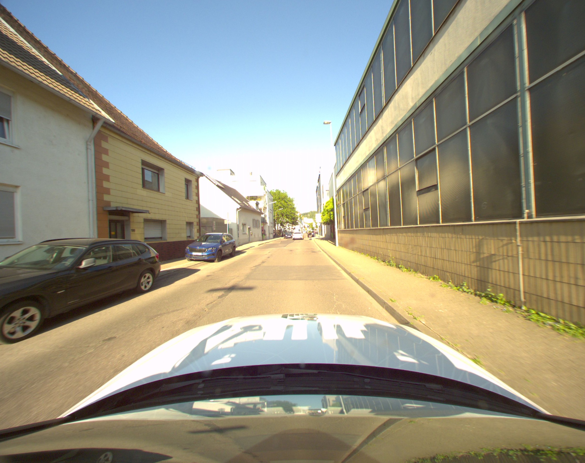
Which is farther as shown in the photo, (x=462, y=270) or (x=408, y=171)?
(x=408, y=171)

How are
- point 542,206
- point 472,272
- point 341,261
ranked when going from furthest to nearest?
point 341,261, point 472,272, point 542,206

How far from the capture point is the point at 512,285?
3.51 m

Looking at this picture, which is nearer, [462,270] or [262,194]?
[462,270]

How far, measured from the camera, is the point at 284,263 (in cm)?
1093

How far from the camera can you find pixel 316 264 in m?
10.4

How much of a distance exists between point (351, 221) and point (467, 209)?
9.57 metres

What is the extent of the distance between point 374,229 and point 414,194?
11.0 feet

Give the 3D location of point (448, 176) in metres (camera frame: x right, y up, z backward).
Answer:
(3.48, 1.20, -5.00)

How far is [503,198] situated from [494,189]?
0.26 meters

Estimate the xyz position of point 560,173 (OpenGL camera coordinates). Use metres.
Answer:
(3.52, 0.74, -2.92)

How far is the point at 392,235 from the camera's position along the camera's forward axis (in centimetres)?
790

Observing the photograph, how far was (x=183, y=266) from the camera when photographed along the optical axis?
11195 mm

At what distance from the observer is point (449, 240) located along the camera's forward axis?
493 cm

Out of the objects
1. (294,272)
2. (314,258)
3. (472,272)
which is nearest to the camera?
(472,272)

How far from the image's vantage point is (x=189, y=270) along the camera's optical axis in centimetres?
1021

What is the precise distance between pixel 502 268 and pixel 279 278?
5.60m

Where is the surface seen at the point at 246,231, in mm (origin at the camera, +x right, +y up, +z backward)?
(-6777, -204, -29631)

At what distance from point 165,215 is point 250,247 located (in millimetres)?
13159

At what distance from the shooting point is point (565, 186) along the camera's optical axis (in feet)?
9.45

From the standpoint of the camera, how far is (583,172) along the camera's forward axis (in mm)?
2653

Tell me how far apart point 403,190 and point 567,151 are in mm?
4375

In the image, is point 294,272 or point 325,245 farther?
point 325,245
